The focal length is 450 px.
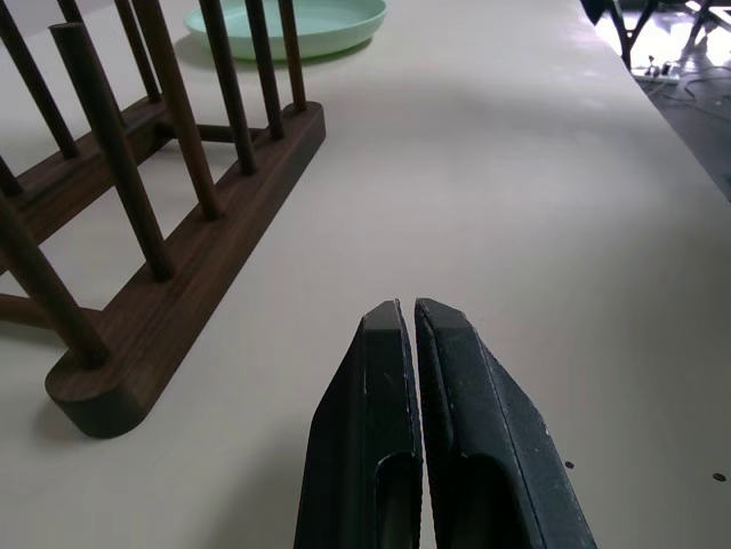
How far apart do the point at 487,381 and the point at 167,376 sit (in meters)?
0.118

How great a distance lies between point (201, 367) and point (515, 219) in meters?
0.153

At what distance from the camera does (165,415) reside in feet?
0.476

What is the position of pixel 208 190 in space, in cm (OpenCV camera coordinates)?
(-6.3, -3.5, 18.0)

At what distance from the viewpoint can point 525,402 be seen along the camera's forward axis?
0.227 ft

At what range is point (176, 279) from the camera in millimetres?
160

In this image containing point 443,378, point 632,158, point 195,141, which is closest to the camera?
point 443,378

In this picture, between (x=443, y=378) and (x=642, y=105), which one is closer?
(x=443, y=378)

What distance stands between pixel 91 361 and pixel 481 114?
0.266 metres

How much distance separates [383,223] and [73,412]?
0.468 ft

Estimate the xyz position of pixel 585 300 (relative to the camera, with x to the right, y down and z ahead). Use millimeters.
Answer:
(85, 9, 173)

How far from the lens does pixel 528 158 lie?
25.4cm

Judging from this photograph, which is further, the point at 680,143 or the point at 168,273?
the point at 680,143

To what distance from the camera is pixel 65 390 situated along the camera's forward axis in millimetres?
125

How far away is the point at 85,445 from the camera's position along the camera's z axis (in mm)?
138

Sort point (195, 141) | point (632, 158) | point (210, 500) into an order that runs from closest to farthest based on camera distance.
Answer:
point (210, 500) → point (195, 141) → point (632, 158)

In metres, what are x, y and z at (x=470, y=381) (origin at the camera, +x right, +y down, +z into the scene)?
(0.016, 0.016, 0.069)

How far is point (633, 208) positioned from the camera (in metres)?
0.217

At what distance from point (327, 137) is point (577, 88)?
191mm

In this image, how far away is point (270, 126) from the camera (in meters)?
0.234

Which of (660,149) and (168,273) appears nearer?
(168,273)

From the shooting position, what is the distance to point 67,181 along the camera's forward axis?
226mm
